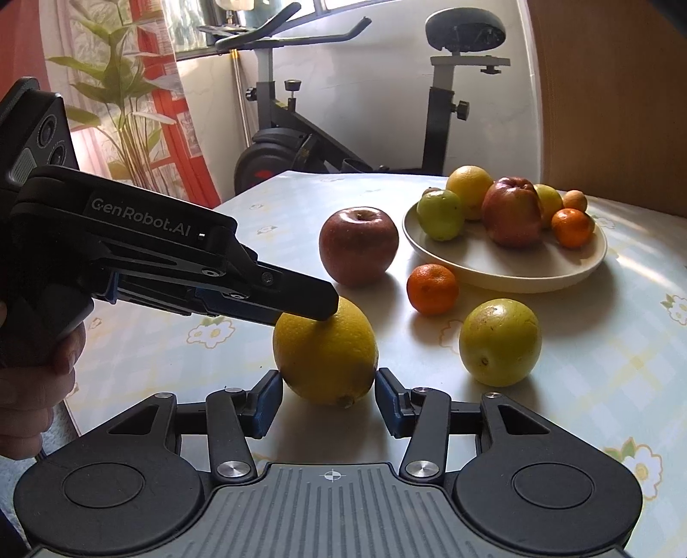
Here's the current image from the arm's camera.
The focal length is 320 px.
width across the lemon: 0.04 metres
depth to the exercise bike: 0.93 metres
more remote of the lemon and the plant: The plant
